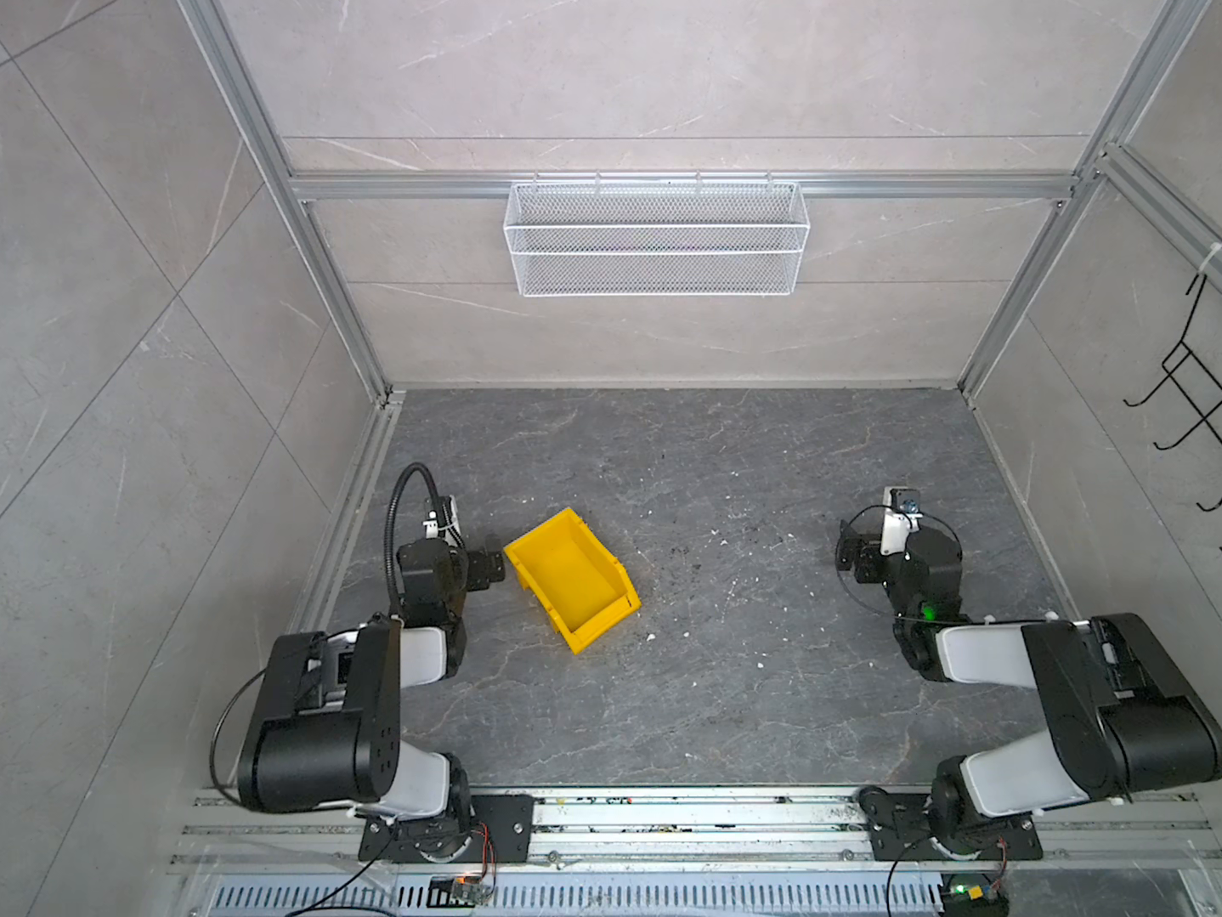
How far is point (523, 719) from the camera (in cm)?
83.2
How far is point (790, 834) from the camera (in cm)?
75.7
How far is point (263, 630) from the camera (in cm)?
90.0
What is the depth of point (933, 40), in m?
0.81
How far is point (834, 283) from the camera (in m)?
1.08
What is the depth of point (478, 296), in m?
1.10
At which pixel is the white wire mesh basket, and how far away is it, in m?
(584, 246), 0.905 m
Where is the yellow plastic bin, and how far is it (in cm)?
(591, 591), 95.9 cm
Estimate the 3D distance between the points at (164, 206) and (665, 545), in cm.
79.5
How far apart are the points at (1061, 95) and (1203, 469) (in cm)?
53.5
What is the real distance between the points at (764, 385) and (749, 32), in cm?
62.7
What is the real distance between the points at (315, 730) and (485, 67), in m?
0.80
